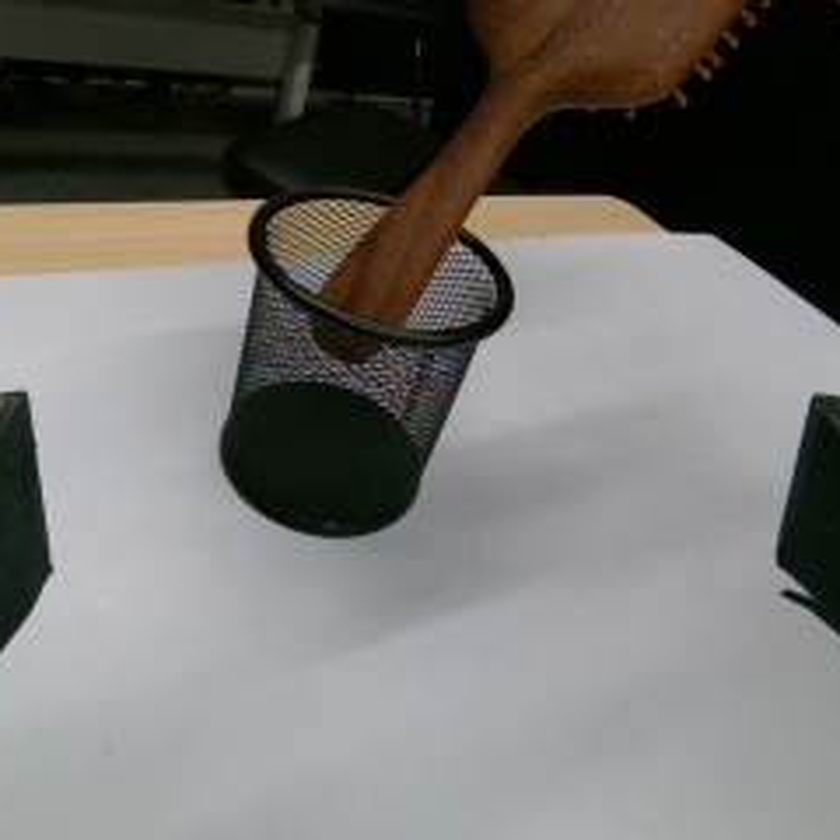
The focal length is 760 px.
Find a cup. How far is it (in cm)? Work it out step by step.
Location: (334, 421)
Edges: (251, 317), (445, 414)
Span in pixels = √((445 - 251)² + (414 - 317)²) = 217 px
Actual span ≈ 7.2 cm
Depth = focal length · actual span / span in pixels = 760 · 7.2 / 217 = 25.2 cm
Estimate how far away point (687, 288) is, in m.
0.521
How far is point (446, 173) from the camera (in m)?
0.243
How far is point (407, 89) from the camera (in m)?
2.344
